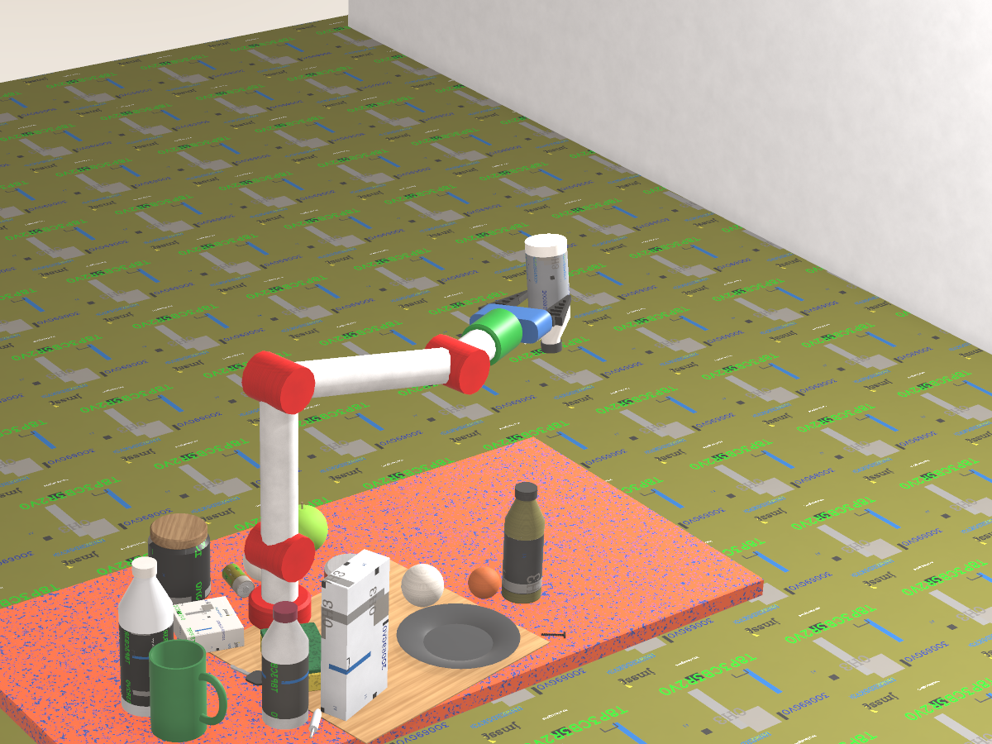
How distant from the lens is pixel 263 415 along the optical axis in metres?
3.20

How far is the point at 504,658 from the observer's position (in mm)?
3249

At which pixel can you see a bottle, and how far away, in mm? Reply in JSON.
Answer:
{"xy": [141, 633], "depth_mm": 3077}

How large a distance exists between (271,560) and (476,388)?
35.1 cm

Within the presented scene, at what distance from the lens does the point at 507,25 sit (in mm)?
7720

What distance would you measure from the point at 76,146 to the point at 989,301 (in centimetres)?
270.7

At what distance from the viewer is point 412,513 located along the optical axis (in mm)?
3613

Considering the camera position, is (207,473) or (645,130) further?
(645,130)

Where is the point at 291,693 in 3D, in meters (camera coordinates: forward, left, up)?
(3.094, 0.248, -0.390)

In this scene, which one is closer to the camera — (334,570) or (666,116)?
(334,570)

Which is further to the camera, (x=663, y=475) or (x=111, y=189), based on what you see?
(x=111, y=189)

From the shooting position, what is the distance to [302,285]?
6564 millimetres

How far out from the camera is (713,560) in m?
3.53

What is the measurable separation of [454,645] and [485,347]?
0.40 m

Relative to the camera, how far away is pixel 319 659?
319.6 centimetres

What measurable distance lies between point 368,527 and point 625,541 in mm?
359

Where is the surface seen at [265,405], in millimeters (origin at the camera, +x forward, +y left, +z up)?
(3185, 287, -42)

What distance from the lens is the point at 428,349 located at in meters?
3.33
